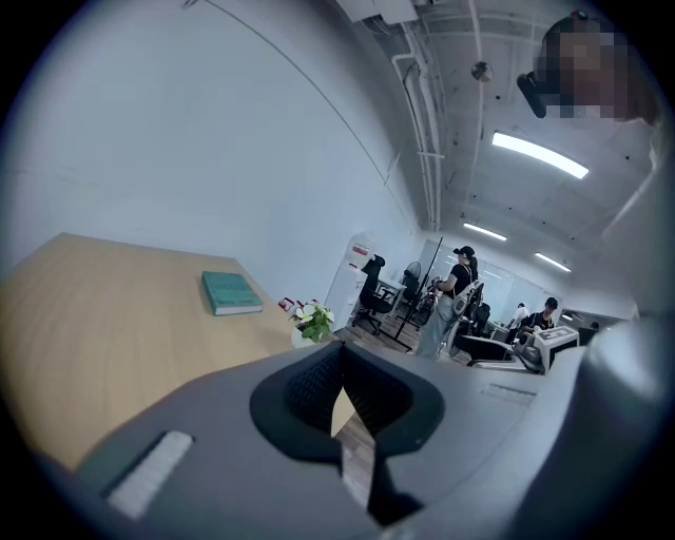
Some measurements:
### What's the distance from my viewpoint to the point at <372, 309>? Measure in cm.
226.4 centimeters

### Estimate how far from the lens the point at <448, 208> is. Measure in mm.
3860 millimeters

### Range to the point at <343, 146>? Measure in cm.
118.8 centimeters

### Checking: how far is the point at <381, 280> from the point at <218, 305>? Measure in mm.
2605 millimeters

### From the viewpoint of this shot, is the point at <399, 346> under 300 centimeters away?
yes

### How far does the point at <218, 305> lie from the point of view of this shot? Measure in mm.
379 millimeters

